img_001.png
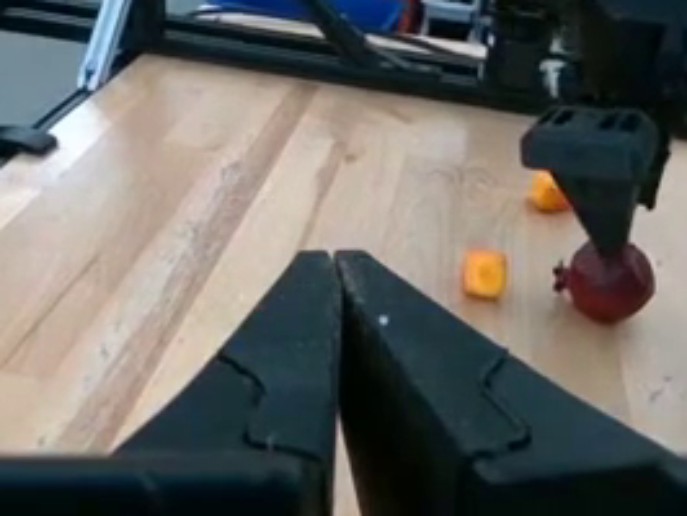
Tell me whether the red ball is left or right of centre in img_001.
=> right
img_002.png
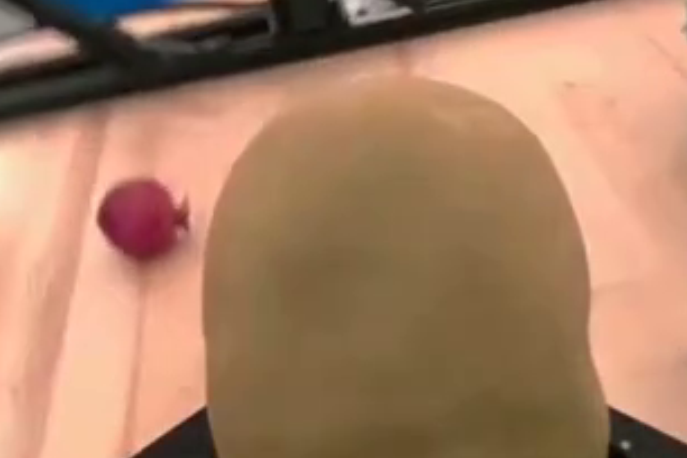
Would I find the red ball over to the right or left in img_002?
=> left
